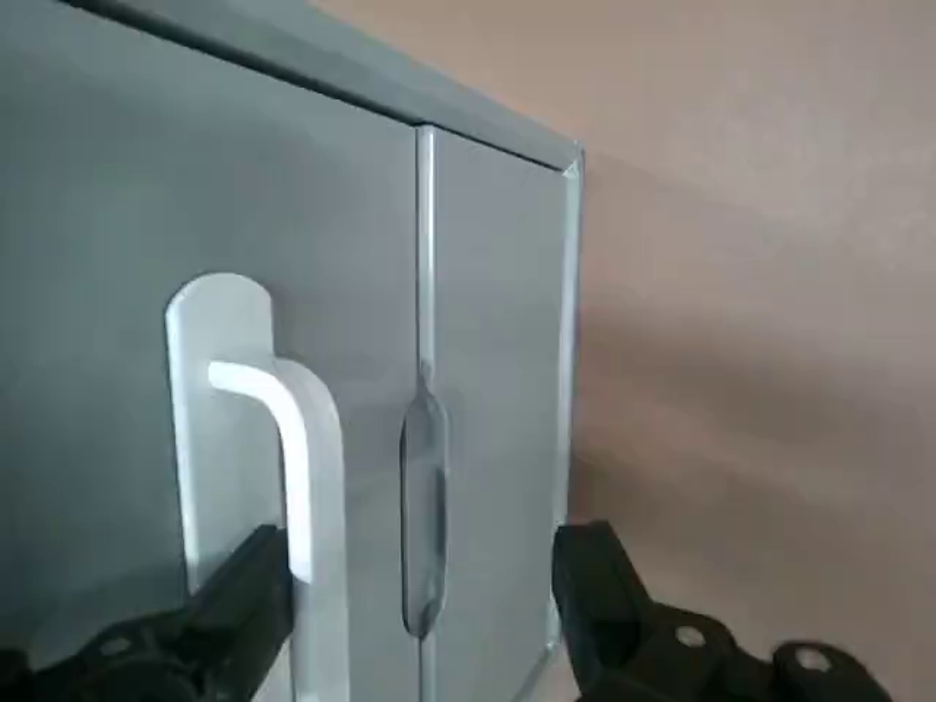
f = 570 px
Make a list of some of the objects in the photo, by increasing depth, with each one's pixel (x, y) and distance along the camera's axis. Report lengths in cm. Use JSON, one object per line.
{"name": "white door handle", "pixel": [256, 430], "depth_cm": 15.0}
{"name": "gray metal cabinet", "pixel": [395, 220], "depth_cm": 20.0}

